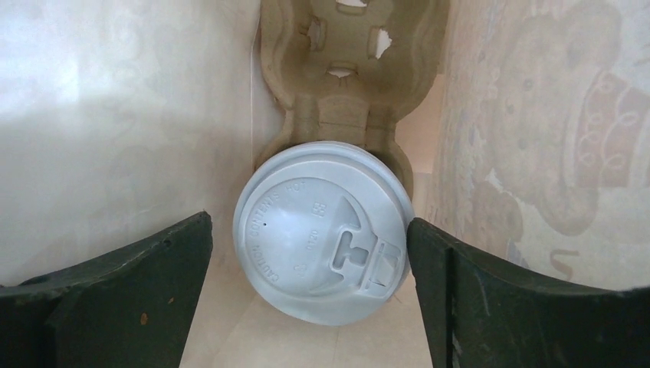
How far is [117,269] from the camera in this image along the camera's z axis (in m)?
0.085

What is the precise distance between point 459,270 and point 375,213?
0.166 feet

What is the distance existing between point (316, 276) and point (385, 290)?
32 millimetres

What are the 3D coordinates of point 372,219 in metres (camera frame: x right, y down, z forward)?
(0.022, 0.016, 0.138)

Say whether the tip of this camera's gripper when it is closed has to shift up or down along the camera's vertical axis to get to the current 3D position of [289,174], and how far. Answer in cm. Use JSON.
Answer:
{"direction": "up", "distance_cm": 2.1}

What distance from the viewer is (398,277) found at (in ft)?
0.469

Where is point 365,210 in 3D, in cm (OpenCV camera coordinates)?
(1.8, 1.2, 13.8)

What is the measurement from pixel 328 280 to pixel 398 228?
40 millimetres

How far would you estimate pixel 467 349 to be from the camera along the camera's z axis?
0.086 m

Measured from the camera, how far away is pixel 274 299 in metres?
0.151

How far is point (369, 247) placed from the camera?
14.3 cm

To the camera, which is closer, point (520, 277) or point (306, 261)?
point (520, 277)

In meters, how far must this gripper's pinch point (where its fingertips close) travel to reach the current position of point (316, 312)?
0.042

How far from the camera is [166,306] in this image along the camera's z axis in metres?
0.107

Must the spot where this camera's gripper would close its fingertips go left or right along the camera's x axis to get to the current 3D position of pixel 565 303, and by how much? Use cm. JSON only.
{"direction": "right", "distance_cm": 4.4}

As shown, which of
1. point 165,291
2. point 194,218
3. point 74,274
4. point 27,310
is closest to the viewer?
point 27,310

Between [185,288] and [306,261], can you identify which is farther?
[306,261]

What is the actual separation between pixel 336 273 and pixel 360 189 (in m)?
0.040

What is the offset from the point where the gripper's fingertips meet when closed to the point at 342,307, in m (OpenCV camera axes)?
(0.015, 0.040, 0.001)

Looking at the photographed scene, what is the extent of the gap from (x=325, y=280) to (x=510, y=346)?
0.295ft

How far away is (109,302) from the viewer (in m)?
0.079

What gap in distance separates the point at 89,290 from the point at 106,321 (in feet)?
0.036

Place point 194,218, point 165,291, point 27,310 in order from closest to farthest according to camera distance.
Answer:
point 27,310, point 165,291, point 194,218

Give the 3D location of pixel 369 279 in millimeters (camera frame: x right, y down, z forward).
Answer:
(21, 44, 149)

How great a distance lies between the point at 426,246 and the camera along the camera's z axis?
12.0 centimetres

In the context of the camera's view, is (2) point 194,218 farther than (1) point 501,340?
Yes

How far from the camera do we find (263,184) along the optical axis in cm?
14.4
